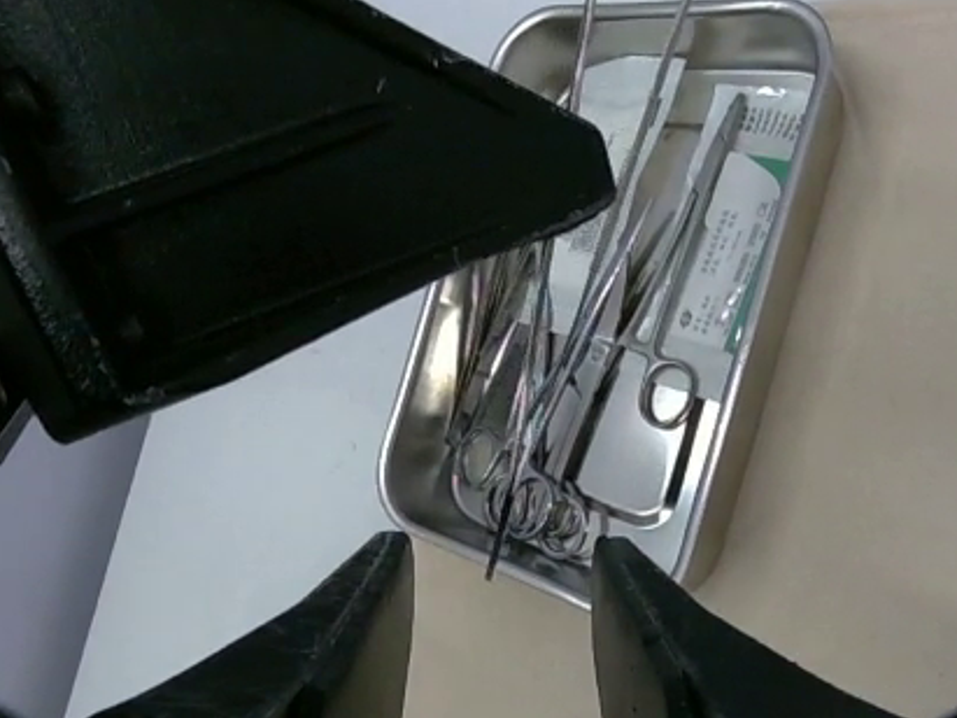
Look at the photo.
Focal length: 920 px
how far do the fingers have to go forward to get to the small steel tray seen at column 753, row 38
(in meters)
0.266
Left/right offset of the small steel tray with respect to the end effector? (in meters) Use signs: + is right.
0.102
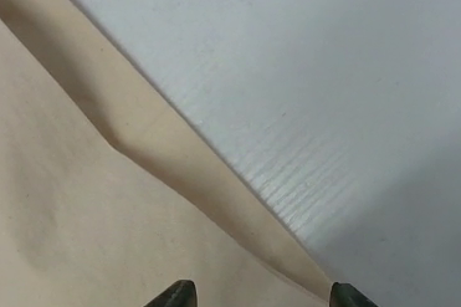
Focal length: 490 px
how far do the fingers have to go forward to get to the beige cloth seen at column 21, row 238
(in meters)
0.064
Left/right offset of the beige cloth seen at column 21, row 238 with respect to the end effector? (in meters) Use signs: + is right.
-0.113
